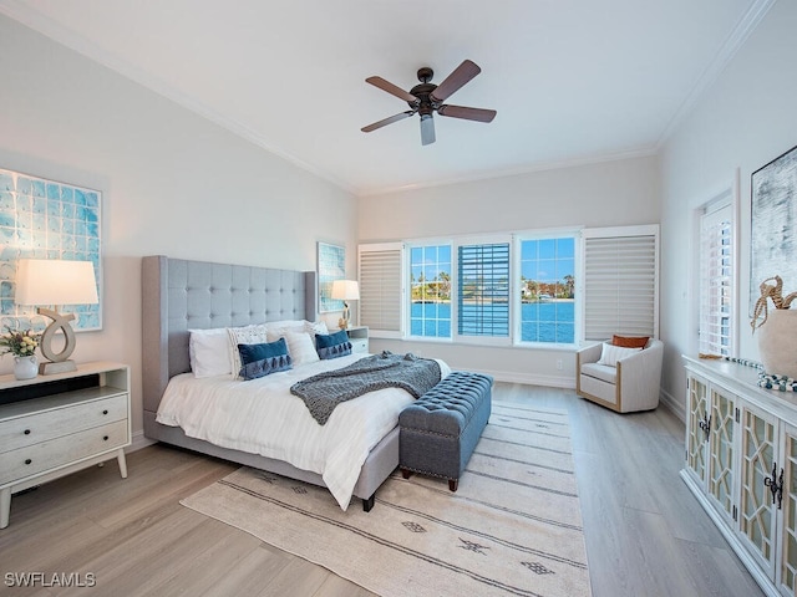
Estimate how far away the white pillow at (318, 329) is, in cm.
414.1
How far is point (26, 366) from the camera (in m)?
2.086
